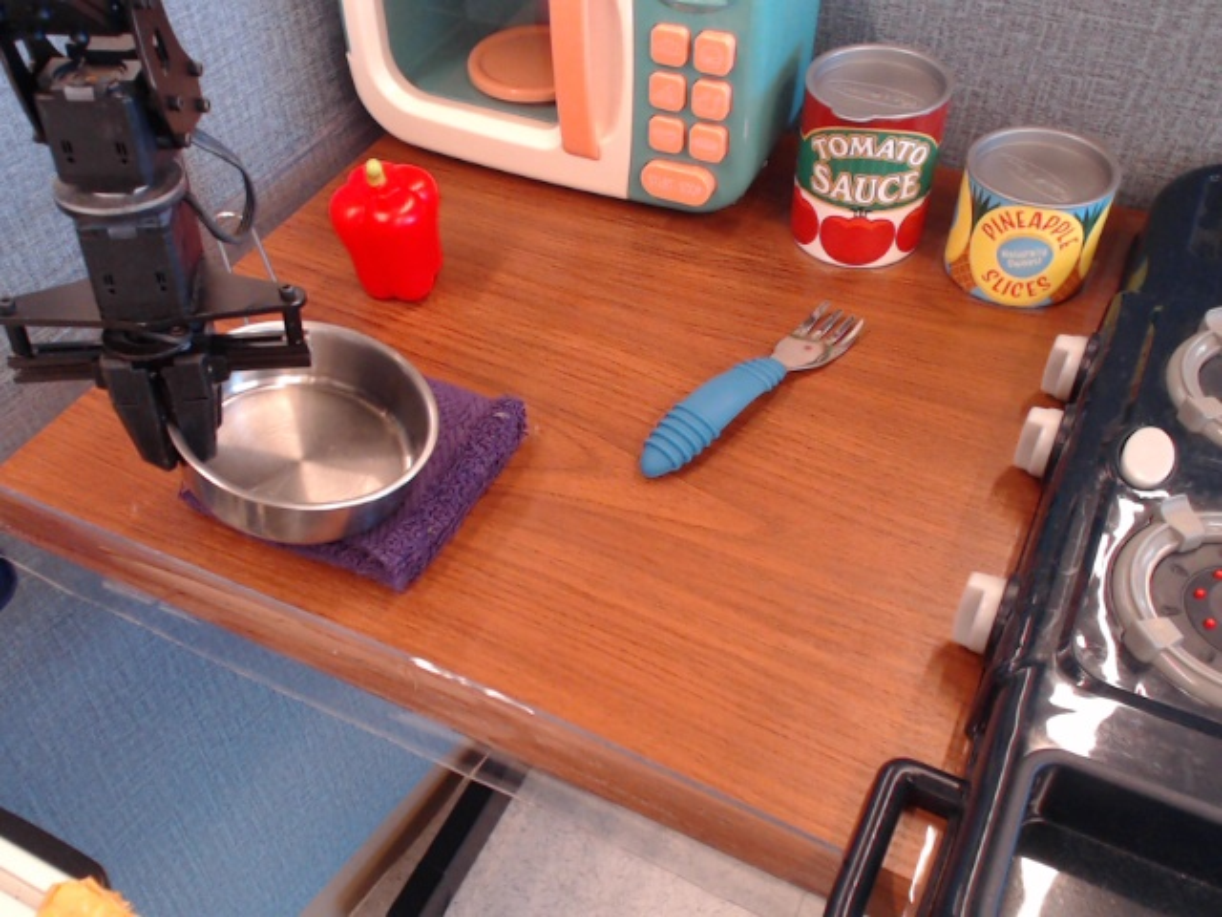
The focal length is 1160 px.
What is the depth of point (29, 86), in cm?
34.7
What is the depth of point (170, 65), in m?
0.354
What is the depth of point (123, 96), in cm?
34.0
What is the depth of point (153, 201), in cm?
35.9
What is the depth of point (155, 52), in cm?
33.8
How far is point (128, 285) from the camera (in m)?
0.380
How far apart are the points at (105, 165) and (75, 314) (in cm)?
6.0
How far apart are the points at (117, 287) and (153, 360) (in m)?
0.034
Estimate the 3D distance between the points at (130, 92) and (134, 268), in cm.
6.0
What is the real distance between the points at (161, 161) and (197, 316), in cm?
5.3
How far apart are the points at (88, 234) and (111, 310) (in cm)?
2.8
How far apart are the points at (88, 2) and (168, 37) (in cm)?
4.9
